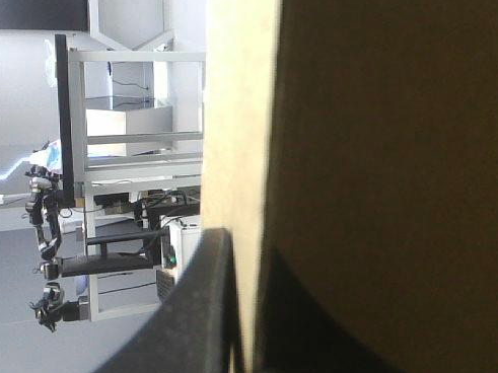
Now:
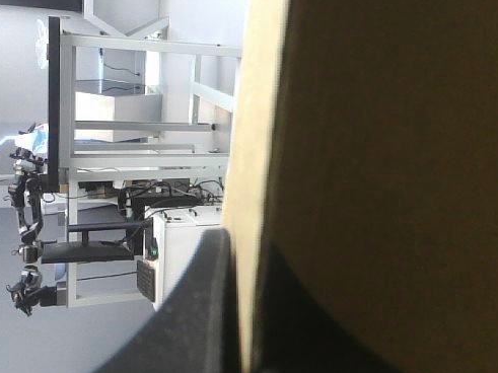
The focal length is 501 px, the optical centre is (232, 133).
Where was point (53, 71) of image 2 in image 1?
[62, 88]
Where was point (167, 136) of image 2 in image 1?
[179, 146]
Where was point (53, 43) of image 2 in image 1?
[60, 60]
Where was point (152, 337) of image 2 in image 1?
on the gripper
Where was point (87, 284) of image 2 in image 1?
[109, 297]
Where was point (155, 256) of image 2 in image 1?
[173, 264]
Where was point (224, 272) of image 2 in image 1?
on the gripper
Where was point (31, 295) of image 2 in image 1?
[54, 311]
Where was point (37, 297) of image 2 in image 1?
[59, 313]
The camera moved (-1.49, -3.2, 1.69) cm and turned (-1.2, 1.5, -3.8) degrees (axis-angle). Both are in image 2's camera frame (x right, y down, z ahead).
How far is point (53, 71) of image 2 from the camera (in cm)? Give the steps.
In image 1: (62, 88)
Lens distortion: small
Without the rotation = (62, 88) rotated by (1.2, -1.5, 3.8) degrees = (51, 65)
Disparity in y = 65 − 71 = -6 px, too small to triangulate
Estimated depth ≈ 236.8 cm
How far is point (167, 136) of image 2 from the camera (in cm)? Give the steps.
In image 1: (179, 146)
Lens distortion: small
Without the rotation = (179, 146) rotated by (1.2, -1.5, 3.8) degrees = (165, 132)
Disparity in y = 132 − 136 = -4 px, too small to triangulate
Estimated depth ≈ 424.0 cm
